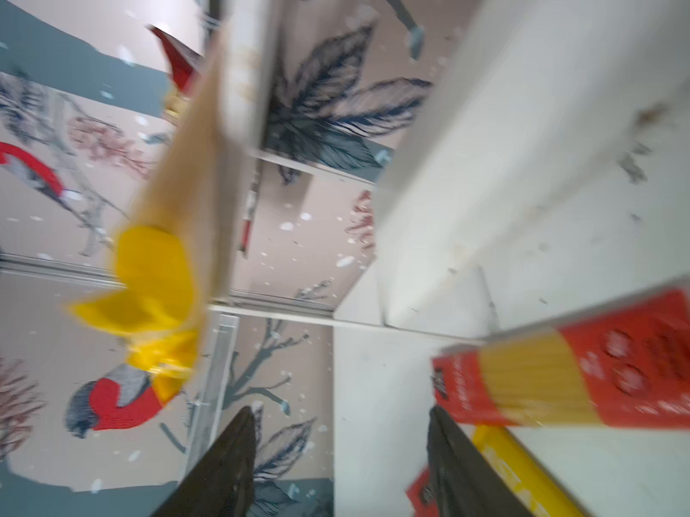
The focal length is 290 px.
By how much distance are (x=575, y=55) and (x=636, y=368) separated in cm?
21.1

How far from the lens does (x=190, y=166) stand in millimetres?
116

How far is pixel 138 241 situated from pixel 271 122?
1.597 feet

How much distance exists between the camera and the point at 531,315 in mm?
334

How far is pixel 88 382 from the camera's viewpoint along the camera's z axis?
0.73m

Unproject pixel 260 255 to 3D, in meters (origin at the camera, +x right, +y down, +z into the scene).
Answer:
(-0.242, -0.008, 0.827)

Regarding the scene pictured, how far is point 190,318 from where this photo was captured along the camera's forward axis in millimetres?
132

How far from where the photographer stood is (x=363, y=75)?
46.4cm

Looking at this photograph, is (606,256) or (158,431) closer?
(606,256)

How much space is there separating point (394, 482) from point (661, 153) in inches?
22.14

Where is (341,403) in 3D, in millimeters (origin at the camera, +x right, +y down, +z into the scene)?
(-11, 374, 808)

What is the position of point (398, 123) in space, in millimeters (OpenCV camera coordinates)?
(97, -231, 530)

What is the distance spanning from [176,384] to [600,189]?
0.41 metres

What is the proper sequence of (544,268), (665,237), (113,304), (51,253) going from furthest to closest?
(51,253)
(544,268)
(665,237)
(113,304)

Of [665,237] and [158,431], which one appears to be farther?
[158,431]

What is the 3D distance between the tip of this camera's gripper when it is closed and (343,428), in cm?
76.3

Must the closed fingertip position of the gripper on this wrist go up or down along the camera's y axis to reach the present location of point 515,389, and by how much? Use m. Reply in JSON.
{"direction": "down", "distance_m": 0.078}

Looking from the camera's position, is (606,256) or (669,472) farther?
(606,256)

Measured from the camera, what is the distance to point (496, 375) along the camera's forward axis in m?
0.33

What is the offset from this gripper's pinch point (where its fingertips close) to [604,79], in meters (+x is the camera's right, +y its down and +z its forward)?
(0.131, -0.133, 0.049)

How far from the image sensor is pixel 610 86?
0.14 meters

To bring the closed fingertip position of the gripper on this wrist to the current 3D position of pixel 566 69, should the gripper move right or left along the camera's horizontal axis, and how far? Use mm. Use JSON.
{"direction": "right", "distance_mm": 128}

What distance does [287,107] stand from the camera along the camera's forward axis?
19.83 inches

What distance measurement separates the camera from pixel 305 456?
2.703ft

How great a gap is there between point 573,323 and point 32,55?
0.78 metres

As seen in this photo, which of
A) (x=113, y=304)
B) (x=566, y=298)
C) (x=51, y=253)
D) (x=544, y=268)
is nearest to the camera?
(x=113, y=304)

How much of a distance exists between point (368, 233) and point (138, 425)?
2.413 ft
